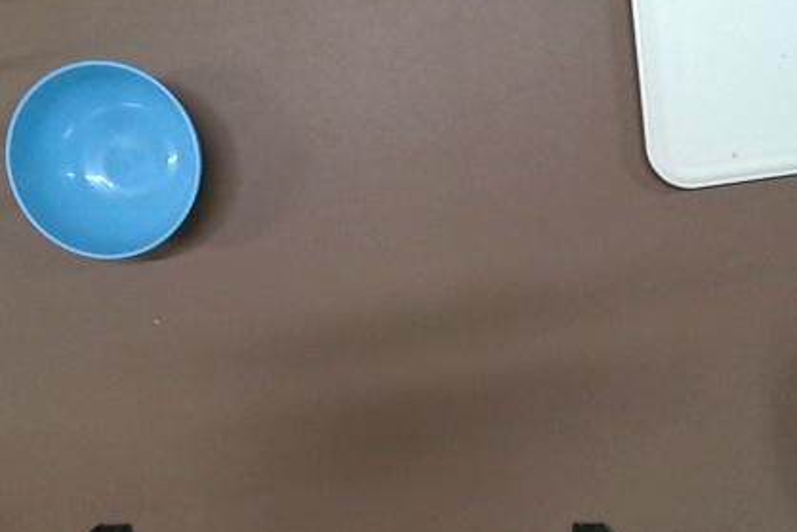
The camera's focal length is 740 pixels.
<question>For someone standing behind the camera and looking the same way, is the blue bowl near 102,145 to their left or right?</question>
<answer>left</answer>
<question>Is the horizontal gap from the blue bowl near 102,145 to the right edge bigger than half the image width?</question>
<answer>yes</answer>
